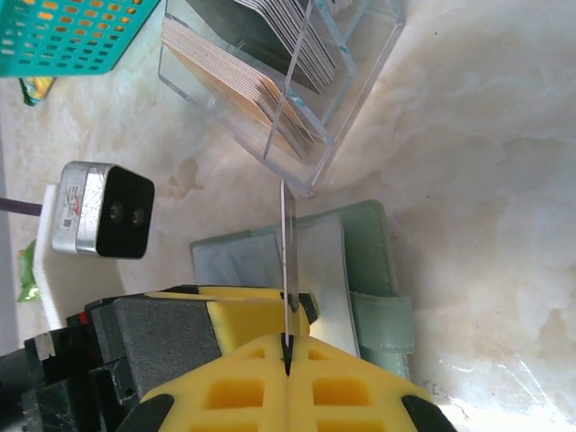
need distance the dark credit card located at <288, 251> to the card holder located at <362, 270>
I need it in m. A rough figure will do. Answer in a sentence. In the real scene, the dark credit card located at <288, 251> and the card holder located at <362, 270> are separated by 0.08 metres, point to point.
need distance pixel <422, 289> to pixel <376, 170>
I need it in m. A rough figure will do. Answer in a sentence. In the real scene, pixel <422, 289> and pixel <376, 170> are separated by 0.06 metres, point to point.
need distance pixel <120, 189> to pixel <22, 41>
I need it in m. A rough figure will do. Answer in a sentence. In the real scene, pixel <120, 189> and pixel <22, 41> are separated by 0.19 metres, point to point.
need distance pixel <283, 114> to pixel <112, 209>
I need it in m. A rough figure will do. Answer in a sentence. In the real scene, pixel <283, 114> and pixel <112, 209> are separated by 0.09 metres, point to point.
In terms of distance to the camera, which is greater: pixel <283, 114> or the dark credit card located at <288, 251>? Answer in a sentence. When pixel <283, 114> and the dark credit card located at <288, 251> are compared by camera distance, the farther is pixel <283, 114>.
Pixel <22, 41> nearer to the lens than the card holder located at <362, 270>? no
